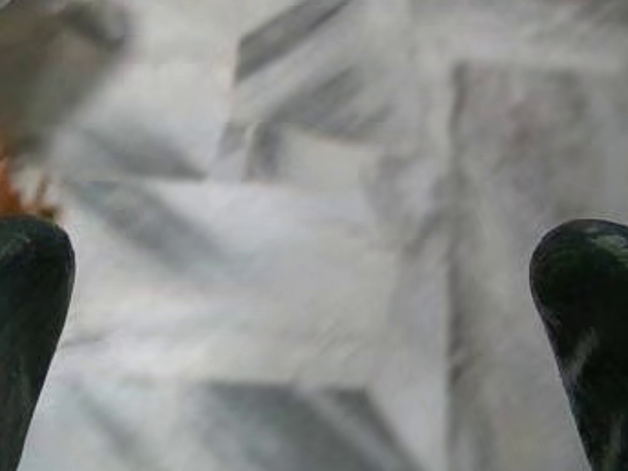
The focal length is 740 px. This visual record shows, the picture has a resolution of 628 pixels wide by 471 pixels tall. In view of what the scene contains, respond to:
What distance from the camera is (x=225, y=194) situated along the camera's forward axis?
1.061 metres

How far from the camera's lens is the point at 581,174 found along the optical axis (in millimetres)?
1160

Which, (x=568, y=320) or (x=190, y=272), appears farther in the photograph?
(x=190, y=272)

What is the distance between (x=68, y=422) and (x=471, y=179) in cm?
66.1

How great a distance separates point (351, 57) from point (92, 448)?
2.529ft

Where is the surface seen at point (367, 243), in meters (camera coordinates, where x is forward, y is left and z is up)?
(1.037, -0.071, -0.011)

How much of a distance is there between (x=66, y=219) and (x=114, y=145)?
15.6 centimetres

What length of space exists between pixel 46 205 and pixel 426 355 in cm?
54.9

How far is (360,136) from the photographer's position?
116.2 centimetres

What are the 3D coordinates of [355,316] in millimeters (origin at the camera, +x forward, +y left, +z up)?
(966, -50, -104)

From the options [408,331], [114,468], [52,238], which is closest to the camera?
[52,238]

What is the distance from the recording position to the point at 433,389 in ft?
3.025

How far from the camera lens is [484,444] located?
0.893 metres

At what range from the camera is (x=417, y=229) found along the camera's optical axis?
1.062 m

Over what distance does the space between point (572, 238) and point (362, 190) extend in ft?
3.274

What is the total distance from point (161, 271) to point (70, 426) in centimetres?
23.1

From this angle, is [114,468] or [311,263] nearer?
[114,468]

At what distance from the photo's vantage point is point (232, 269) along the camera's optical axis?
3.234ft

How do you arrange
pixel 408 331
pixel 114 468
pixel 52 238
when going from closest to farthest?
pixel 52 238
pixel 114 468
pixel 408 331

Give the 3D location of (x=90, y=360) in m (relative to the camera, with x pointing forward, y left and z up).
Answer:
(0.890, 0.274, -0.153)

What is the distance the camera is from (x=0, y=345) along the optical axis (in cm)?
7.7

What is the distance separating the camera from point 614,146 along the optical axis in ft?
3.950
